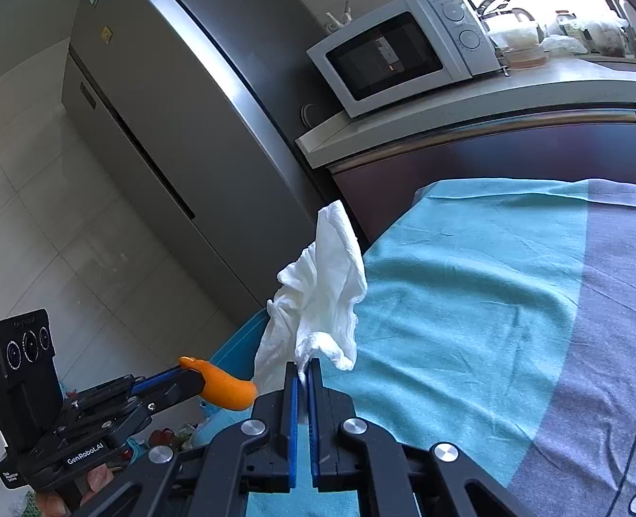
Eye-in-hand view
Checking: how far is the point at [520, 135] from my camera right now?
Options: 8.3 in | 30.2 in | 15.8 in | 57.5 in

15.8 in

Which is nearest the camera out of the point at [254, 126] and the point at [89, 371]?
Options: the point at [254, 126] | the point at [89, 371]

the point at [254, 126]

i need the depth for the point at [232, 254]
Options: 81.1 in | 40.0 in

40.0 in

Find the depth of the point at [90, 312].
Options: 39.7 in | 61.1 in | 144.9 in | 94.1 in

39.7 in

